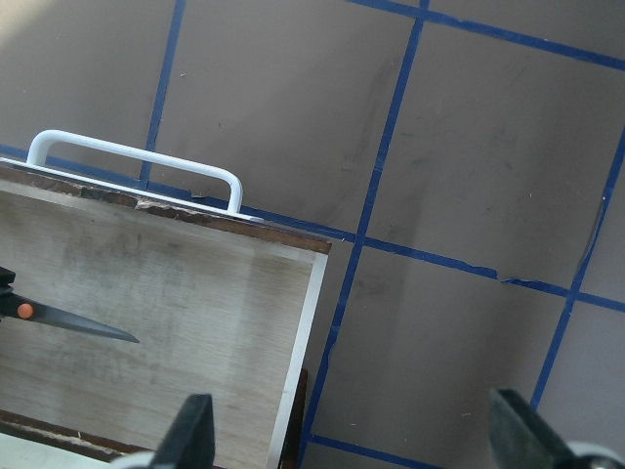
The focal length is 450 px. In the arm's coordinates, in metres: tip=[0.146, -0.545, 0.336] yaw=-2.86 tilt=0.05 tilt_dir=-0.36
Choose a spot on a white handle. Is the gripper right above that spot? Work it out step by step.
White handle: pixel (42, 142)
Going straight down, the gripper lands at: (340, 266)
Error right in the picture ≈ -0.224 m
Error up in the picture ≈ 0.121 m
Picture right, in the arm's axes = (cos(yaw), sin(yaw)) = (cos(-2.86), sin(-2.86)) = (-0.961, -0.278)
Picture up, in the arm's axes = (-sin(yaw), cos(yaw)) = (0.278, -0.961)
Move = error right · picture right + error up · picture up = -0.224 · (-0.961, -0.278) + 0.121 · (0.278, -0.961) = (0.249, -0.054) m
New position = tip + move = (0.146, -0.545) + (0.249, -0.054) = (0.395, -0.599) m
Length of the move = √(0.249² + (-0.054)²) = 0.255 m
Lined up (within 0.02 m)? 0.255 ≥ 0.02, so no
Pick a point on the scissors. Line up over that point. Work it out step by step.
Scissors: pixel (18, 307)
Going straight down, the gripper lands at: (340, 266)
Error right in the picture ≈ -0.220 m
Error up in the picture ≈ 0.004 m
Picture right, in the arm's axes = (cos(yaw), sin(yaw)) = (cos(-2.86), sin(-2.86)) = (-0.961, -0.278)
Picture up, in the arm's axes = (-sin(yaw), cos(yaw)) = (0.278, -0.961)
Move = error right · picture right + error up · picture up = -0.220 · (-0.961, -0.278) + 0.004 · (0.278, -0.961) = (0.213, 0.057) m
New position = tip + move = (0.146, -0.545) + (0.213, 0.057) = (0.359, -0.488) m
Length of the move = √(0.213² + 0.057²) = 0.220 m
Lined up to begin with (within 0.02 m)? 0.220 ≥ 0.02, so no
